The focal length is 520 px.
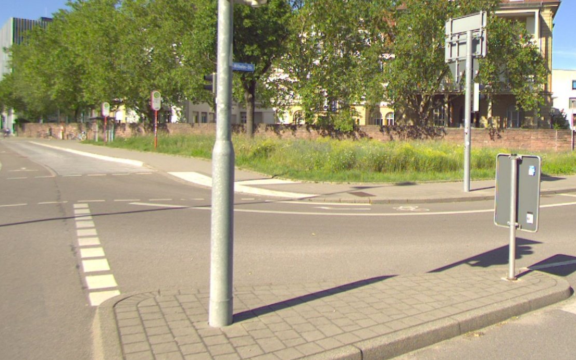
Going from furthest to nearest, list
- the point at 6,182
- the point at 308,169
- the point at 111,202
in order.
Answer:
the point at 308,169 → the point at 6,182 → the point at 111,202

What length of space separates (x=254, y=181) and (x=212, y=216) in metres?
6.04

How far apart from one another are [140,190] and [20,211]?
11.1ft

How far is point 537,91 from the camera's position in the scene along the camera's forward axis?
48.3 meters

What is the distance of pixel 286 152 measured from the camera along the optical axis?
2012 cm

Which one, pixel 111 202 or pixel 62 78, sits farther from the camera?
pixel 62 78

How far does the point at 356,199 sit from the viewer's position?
13060 mm

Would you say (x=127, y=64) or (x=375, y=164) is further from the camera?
(x=127, y=64)

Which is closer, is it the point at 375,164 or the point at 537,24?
the point at 375,164

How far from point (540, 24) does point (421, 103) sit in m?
17.7

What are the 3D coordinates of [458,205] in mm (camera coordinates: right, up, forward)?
(4185, -600, 12391)

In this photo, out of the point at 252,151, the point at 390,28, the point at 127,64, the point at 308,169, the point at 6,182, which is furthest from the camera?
the point at 127,64

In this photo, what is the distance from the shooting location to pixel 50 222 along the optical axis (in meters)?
8.91

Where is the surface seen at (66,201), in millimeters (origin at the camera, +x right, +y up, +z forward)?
(-4378, -385, 11063)

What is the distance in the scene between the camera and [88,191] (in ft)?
42.1

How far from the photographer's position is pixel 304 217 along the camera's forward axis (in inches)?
390

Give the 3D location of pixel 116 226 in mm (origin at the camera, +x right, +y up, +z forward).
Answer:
(-2643, -678, 8577)

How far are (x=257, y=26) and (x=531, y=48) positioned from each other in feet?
87.3

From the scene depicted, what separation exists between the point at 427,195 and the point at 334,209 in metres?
3.57

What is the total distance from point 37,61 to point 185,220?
59.5 metres

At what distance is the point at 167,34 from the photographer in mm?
52098

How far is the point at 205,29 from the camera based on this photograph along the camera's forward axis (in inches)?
1087

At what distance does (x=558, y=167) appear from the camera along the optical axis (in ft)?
70.2
